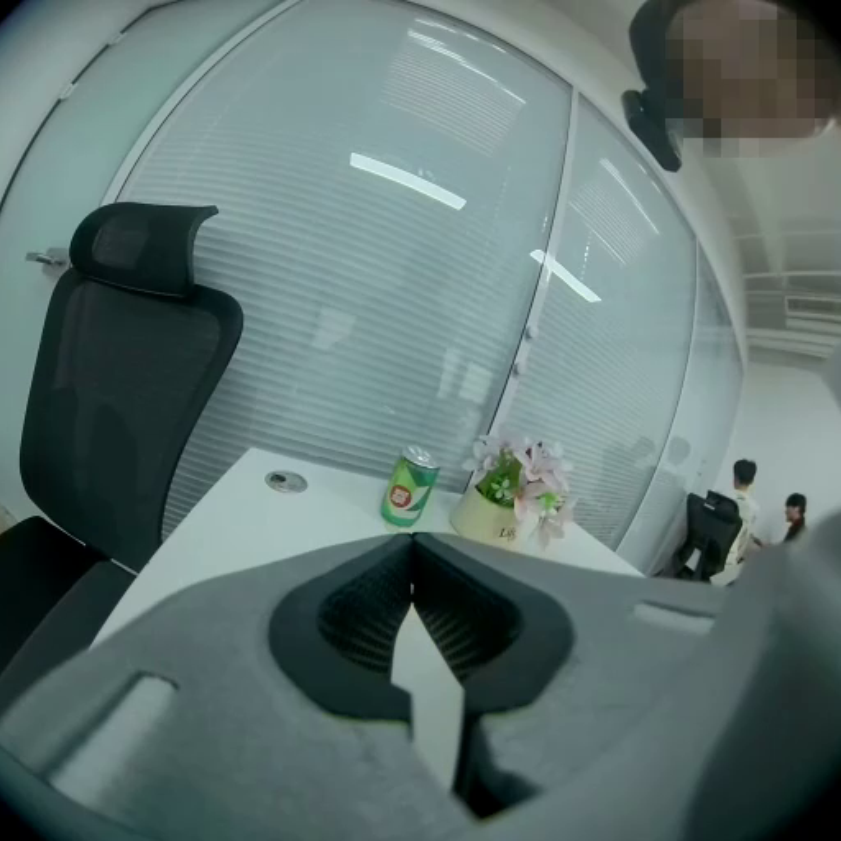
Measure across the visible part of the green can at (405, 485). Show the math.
Physical size ≈ 5.6 cm
Edge pixels: (391, 479), (427, 495)
Apparent size = √((427 - 391)² + (495 - 479)²) = 39 px
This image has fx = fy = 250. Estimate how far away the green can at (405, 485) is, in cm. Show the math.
Depth = focal length · physical size / apparent size = 250 · 5.6 / 39 = 35.9 cm
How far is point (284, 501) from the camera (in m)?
0.310
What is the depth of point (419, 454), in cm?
35.7
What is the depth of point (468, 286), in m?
0.519
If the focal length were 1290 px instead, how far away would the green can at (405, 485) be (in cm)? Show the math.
Depth = focal length · physical size / apparent size = 1290 · 5.6 / 39 = 185.2 cm
